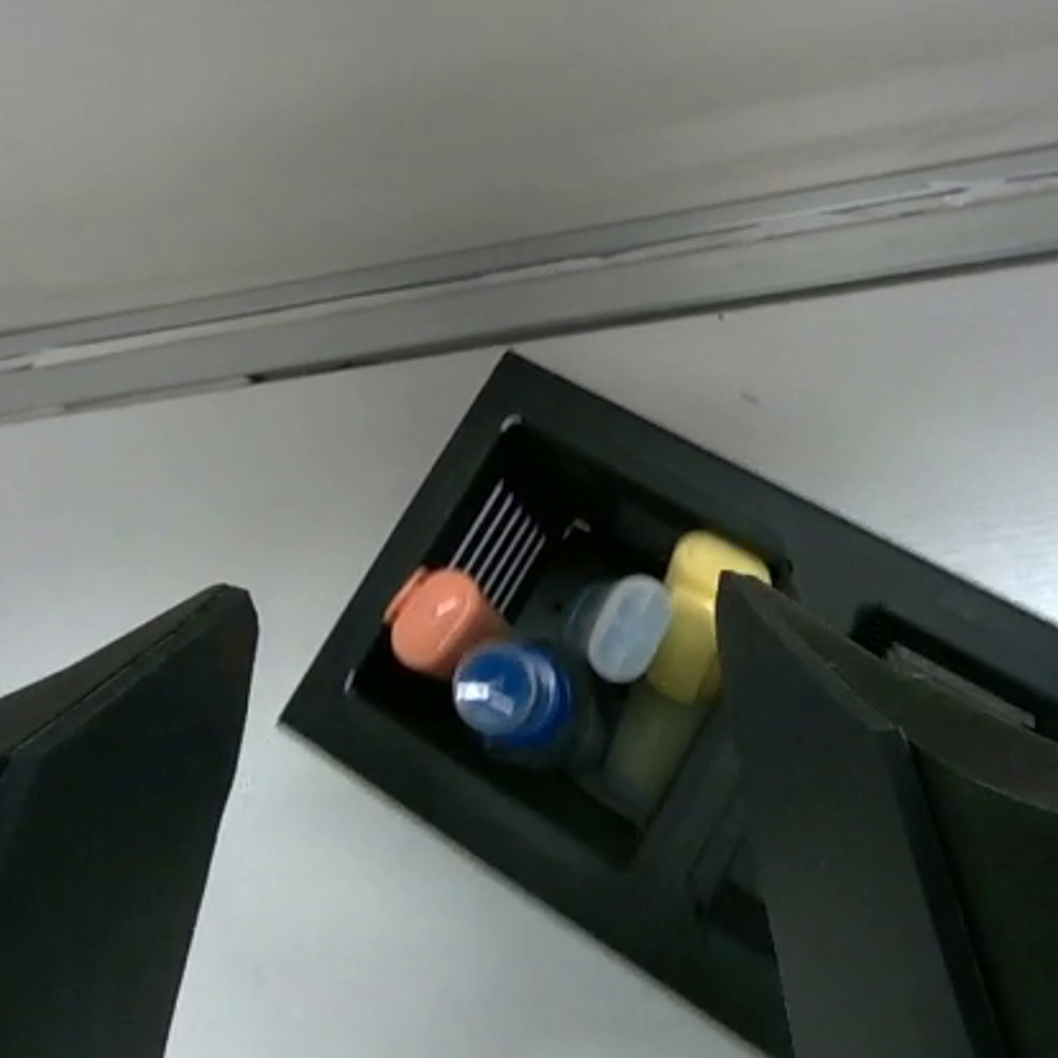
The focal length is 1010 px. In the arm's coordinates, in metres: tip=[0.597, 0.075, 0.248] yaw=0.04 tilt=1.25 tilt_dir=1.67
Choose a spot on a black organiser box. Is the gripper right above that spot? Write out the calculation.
Black organiser box: pixel (619, 494)
Where the gripper would land: (561, 689)
Offset right in the image ≈ 0.014 m
Offset up in the image ≈ 0.048 m
Image right, in the arm's axes = (cos(yaw), sin(yaw)) = (cos(0.04), sin(0.04)) = (0.999, 0.040)
Image up, in the arm's axes = (-sin(yaw), cos(yaw)) = (-0.040, 0.999)
Move = offset right × image right + offset up × image up = 0.014 × (0.999, 0.040) + 0.048 × (-0.040, 0.999) = (0.012, 0.049) m
New position = tip + move = (0.597, 0.075) + (0.012, 0.049) = (0.609, 0.124) m
Distance to move = √(0.012² + 0.049²) = 0.050 m
Lined up (within 0.02 m)? 0.050 ≥ 0.02, so no
